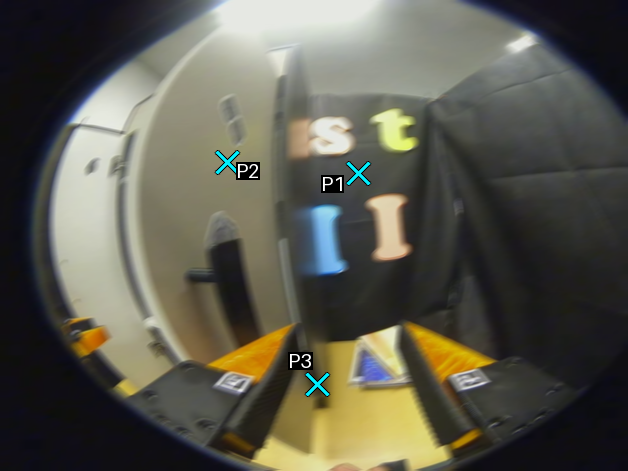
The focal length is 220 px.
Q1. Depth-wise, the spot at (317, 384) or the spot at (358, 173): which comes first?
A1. The spot at (317, 384).

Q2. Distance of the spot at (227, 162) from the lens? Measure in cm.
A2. 18.5 cm.

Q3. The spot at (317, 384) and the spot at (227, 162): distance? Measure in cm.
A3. 48.7 cm.

